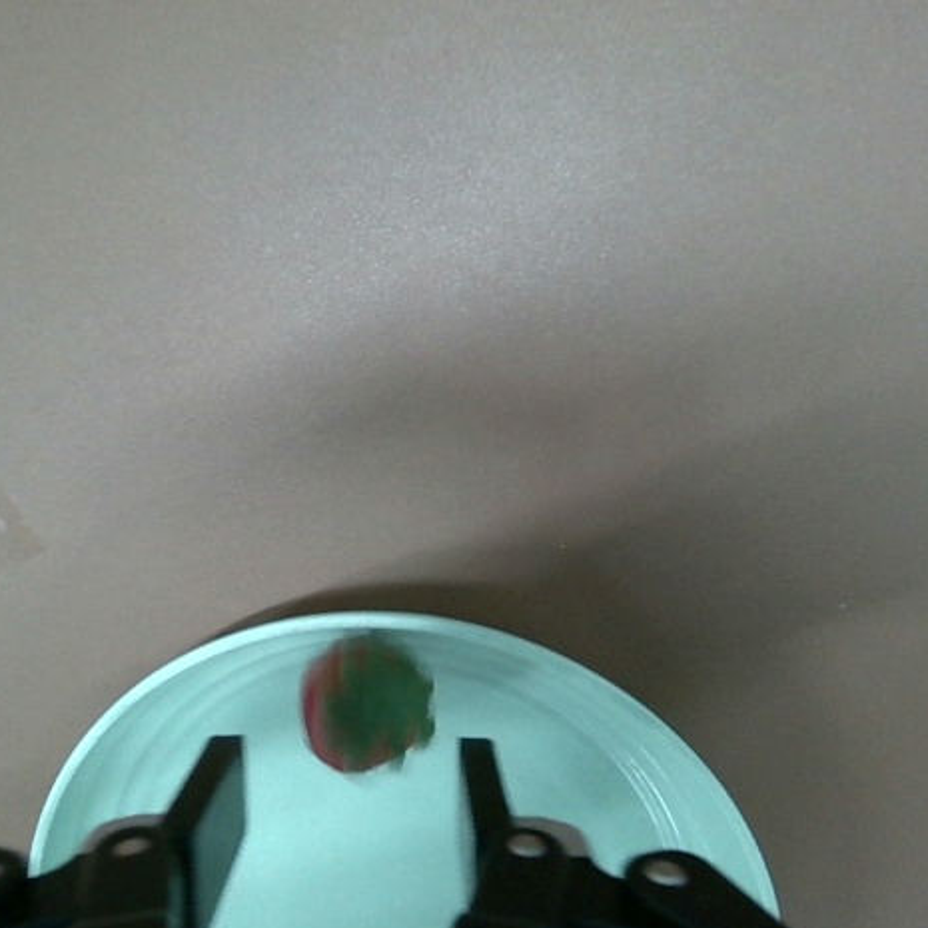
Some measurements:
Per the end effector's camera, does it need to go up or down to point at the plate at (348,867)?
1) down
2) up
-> 1
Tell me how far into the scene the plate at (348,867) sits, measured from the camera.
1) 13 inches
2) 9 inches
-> 2
